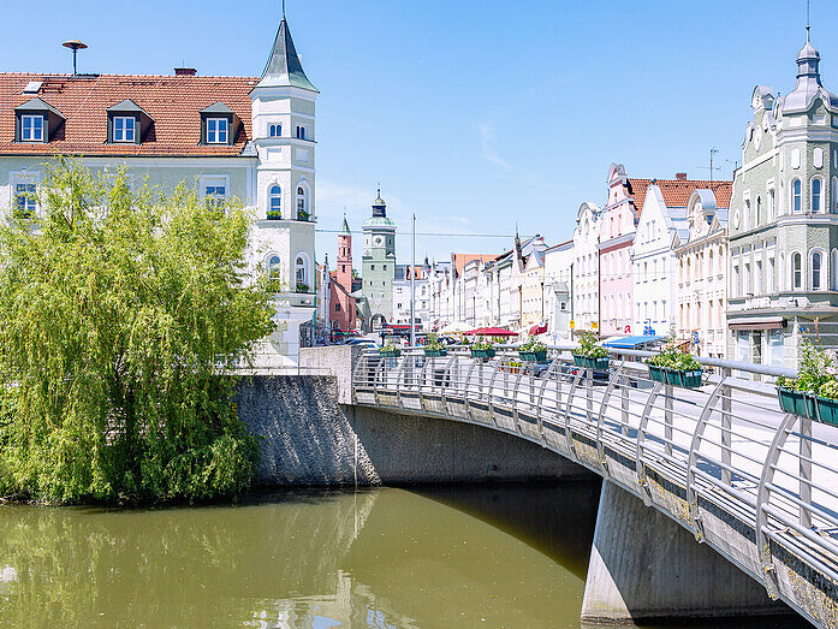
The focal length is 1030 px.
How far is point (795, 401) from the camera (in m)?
6.969
